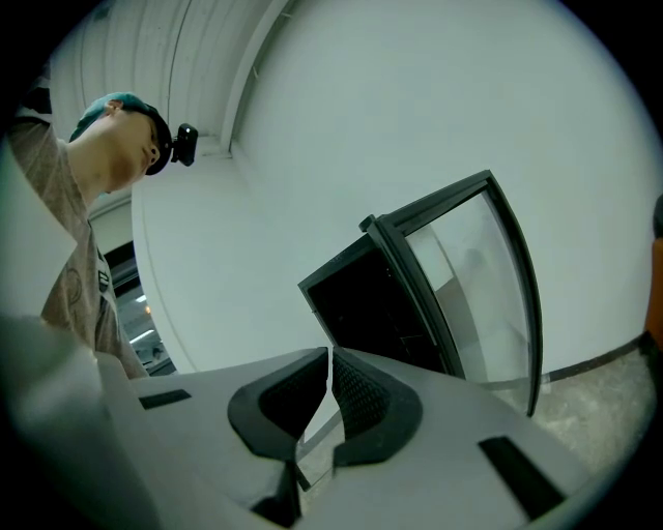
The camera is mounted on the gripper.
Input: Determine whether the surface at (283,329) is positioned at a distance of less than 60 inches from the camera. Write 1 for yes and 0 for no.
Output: 1
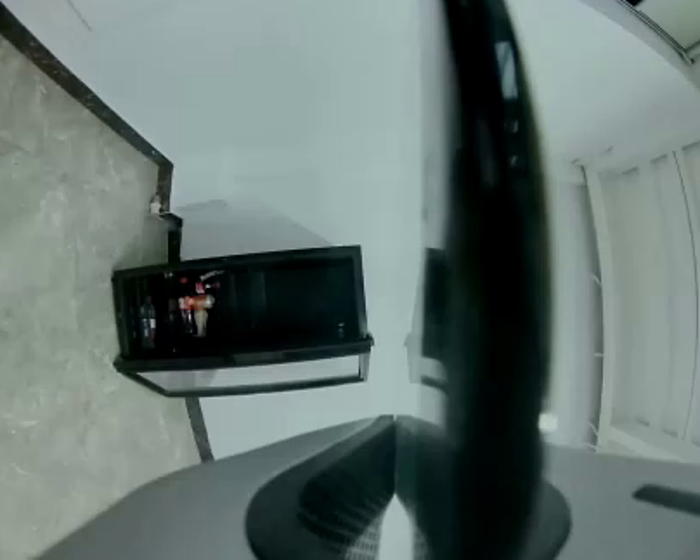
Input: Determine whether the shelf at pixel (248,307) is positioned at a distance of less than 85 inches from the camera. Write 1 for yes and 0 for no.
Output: 1
